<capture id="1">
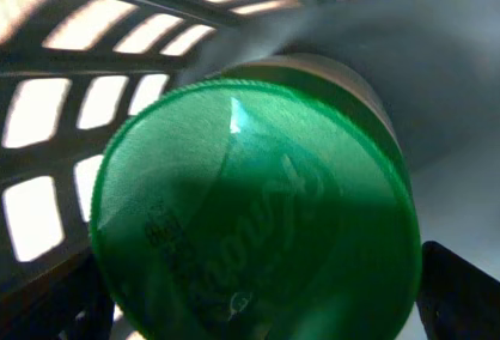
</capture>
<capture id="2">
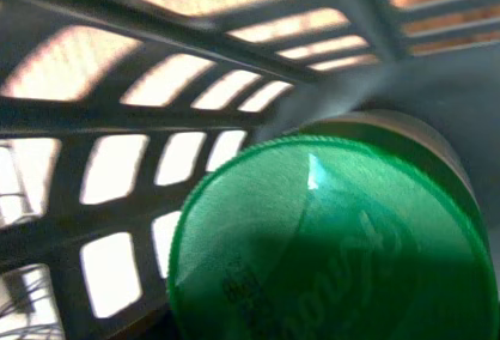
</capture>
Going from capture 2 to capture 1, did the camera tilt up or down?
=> Down.
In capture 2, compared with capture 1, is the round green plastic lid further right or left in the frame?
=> Right.
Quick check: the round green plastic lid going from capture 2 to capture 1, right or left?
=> Left.
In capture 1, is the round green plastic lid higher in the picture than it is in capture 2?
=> Yes.
